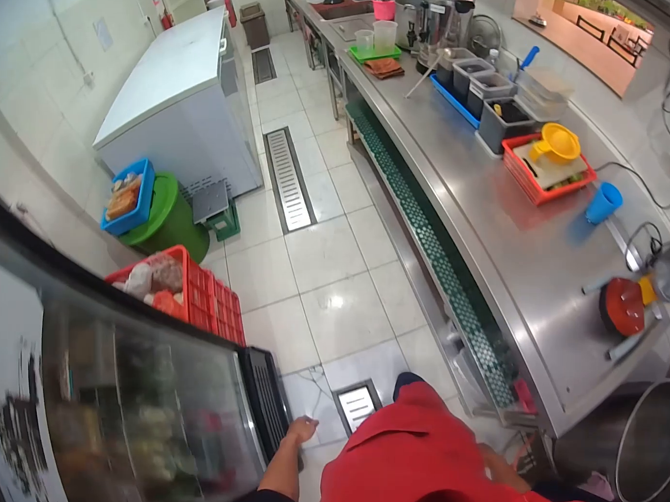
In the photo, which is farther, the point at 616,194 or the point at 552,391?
the point at 616,194

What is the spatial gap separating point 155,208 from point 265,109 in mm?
1406

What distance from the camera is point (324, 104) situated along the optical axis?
230.8 cm

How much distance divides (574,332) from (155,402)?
117.1 cm

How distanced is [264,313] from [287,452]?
1.12m

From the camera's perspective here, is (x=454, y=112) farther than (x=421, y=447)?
Yes

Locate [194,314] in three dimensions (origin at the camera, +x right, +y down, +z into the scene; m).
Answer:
(-0.579, 0.255, 1.100)

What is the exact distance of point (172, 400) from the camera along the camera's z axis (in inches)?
28.86

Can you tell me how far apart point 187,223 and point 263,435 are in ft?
3.76

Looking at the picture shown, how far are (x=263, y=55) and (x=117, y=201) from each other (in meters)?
2.54

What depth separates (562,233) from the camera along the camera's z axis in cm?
68.9

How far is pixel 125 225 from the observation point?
1.22 meters

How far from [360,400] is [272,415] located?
1.466 ft

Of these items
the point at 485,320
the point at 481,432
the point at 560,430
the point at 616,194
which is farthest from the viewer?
the point at 481,432

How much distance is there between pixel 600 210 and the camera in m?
0.64

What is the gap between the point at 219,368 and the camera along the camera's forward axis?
1.03 metres

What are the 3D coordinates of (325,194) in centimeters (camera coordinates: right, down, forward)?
(-6.1, -35.9, 187.7)

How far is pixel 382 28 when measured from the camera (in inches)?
42.56

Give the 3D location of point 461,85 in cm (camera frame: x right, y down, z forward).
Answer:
(43.9, -60.2, 88.3)

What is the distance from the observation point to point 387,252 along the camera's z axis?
5.275 feet

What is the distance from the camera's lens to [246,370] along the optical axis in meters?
1.13

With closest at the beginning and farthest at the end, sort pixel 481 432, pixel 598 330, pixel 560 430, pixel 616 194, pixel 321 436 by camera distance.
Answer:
1. pixel 560 430
2. pixel 598 330
3. pixel 616 194
4. pixel 481 432
5. pixel 321 436
